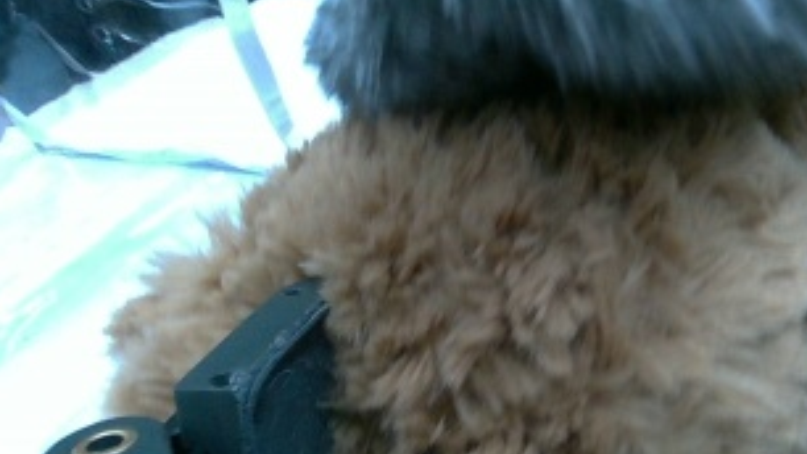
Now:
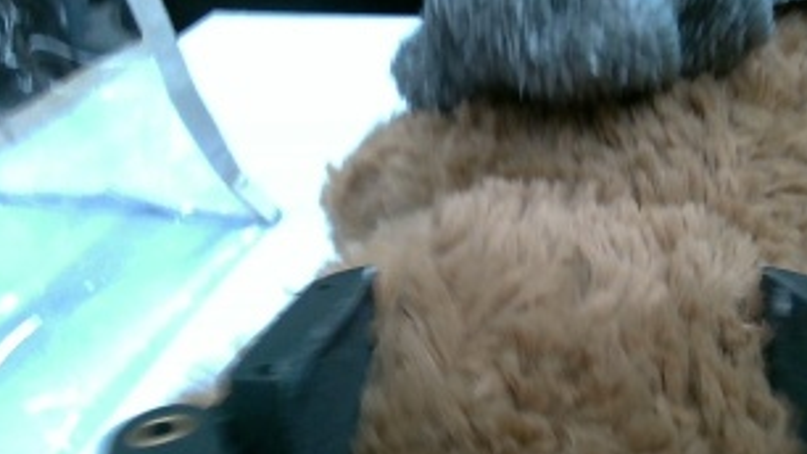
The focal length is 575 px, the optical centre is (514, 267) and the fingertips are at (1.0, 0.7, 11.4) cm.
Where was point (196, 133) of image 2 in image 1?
[257, 85]
